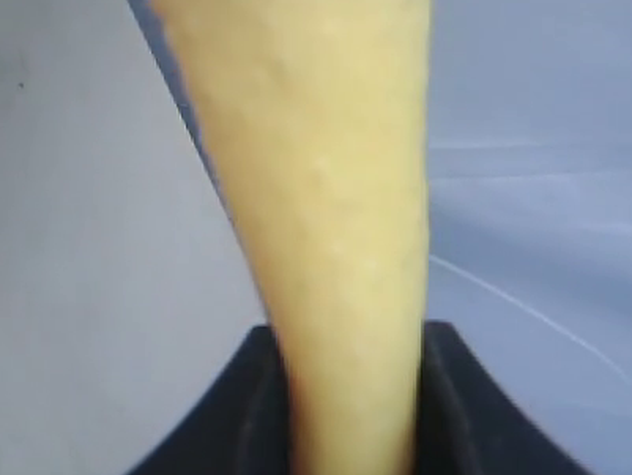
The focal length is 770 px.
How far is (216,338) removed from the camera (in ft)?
1.983

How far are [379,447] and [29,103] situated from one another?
376 millimetres

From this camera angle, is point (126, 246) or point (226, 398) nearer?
point (226, 398)

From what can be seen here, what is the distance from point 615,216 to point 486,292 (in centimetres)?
16.0

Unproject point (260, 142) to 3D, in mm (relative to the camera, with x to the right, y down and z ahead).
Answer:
(-6, -10, 86)

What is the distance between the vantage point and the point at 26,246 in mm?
422

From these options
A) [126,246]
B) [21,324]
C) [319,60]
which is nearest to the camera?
[319,60]

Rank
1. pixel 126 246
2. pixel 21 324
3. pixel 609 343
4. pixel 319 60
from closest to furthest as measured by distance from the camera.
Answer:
pixel 319 60 < pixel 21 324 < pixel 126 246 < pixel 609 343

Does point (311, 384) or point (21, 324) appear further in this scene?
point (21, 324)

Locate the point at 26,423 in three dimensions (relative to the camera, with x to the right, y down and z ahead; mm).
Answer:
(-155, 99, 439)

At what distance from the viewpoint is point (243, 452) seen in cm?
8.1

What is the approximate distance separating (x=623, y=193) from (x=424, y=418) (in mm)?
510

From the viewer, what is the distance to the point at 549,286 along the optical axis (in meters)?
0.661

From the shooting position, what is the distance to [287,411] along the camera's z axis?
0.095 m

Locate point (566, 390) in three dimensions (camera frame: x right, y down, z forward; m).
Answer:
(0.241, 0.146, 0.754)

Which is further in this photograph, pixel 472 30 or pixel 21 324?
pixel 472 30

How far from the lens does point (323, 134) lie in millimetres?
84

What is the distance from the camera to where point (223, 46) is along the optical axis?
0.273ft

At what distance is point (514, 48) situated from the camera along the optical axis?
0.508 meters

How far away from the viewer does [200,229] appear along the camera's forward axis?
0.568m

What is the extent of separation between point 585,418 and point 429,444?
75.2cm

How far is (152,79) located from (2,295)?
16.6 cm

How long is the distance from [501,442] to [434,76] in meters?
0.501
